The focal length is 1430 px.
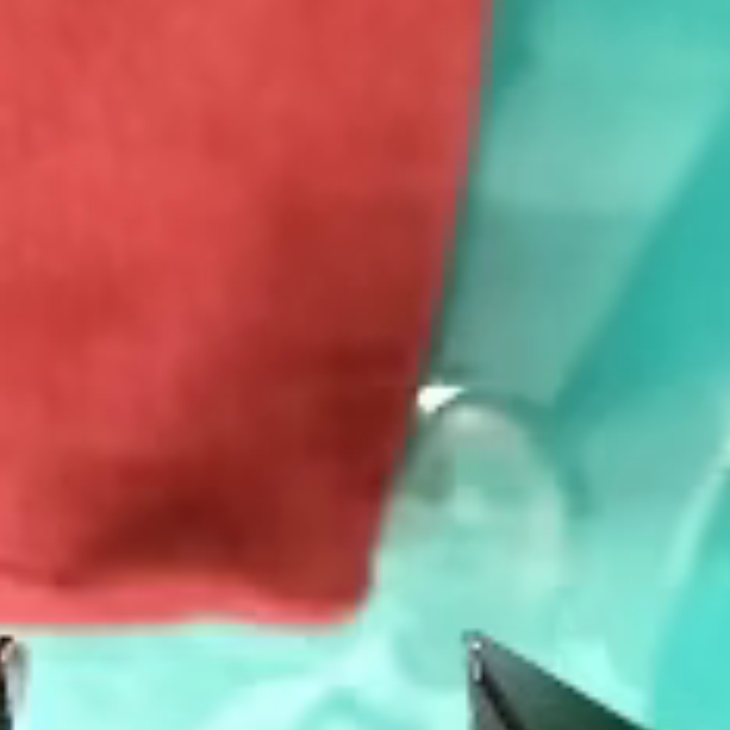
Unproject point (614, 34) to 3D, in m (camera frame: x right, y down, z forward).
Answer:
(0.021, -0.029, 0.131)

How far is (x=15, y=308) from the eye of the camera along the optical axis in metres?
0.151

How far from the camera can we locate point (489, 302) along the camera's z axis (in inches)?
6.04

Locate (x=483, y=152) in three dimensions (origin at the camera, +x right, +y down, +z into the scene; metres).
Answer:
(0.011, -0.020, 0.141)

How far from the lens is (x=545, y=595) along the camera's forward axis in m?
0.182

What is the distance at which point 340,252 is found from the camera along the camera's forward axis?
0.480 ft

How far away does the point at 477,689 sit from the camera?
0.518 ft

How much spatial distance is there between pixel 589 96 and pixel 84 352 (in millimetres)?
57

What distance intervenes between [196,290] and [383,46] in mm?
33

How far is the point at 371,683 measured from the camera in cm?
19.7

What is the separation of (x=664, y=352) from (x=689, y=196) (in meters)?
0.019

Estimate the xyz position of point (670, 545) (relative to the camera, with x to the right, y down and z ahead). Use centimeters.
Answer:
(3.5, 2.1, 17.3)

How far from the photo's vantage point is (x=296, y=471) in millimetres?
161

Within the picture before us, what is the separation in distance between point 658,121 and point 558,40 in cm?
1.2

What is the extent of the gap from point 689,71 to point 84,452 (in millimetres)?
73

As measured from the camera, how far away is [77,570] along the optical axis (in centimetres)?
16.1

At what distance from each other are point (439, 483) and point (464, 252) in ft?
0.112

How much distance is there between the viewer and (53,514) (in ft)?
0.519
